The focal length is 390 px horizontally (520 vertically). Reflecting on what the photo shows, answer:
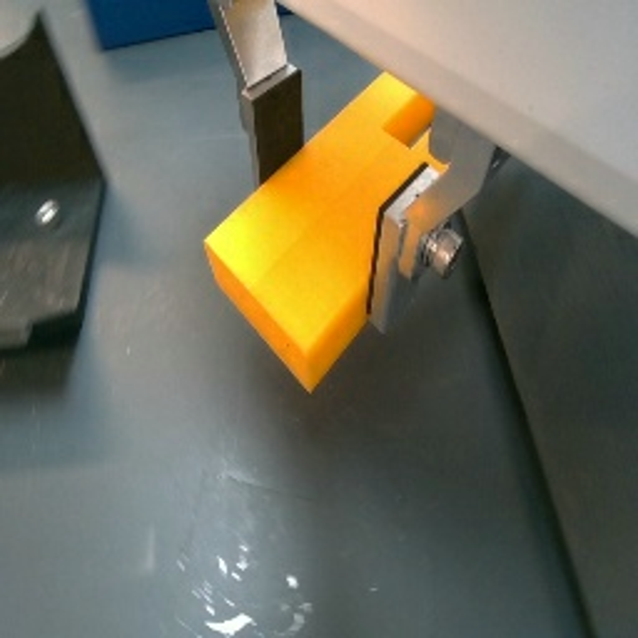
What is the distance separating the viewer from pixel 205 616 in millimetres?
143

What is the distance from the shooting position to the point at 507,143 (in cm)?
6.6

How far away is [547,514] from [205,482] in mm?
144

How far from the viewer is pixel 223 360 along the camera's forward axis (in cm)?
18.7

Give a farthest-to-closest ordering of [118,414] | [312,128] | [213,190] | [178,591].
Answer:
1. [312,128]
2. [213,190]
3. [118,414]
4. [178,591]

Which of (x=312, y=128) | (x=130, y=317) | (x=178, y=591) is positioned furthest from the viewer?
(x=312, y=128)

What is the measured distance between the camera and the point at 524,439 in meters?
0.175

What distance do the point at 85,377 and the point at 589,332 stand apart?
22.2 centimetres

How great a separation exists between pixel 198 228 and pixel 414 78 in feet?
0.554

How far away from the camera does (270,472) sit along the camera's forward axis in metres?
0.166

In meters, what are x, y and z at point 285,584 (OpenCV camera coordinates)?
(-0.010, 0.077, 0.148)

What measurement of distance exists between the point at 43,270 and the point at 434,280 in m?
0.204

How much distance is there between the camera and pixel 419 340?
195 millimetres

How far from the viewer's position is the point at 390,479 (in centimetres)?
16.6

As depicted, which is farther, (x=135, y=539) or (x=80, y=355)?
(x=80, y=355)

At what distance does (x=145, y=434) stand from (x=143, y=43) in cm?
23.9

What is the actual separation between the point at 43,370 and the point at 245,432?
0.099 meters

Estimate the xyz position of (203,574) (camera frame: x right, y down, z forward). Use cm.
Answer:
(-4.2, 7.4, 14.9)

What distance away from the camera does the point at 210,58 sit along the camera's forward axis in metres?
0.289

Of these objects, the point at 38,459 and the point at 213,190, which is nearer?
the point at 38,459

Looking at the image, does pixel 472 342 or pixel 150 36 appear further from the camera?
pixel 150 36

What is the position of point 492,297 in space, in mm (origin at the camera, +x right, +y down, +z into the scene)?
(91, -8, 195)

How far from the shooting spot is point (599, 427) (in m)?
0.149
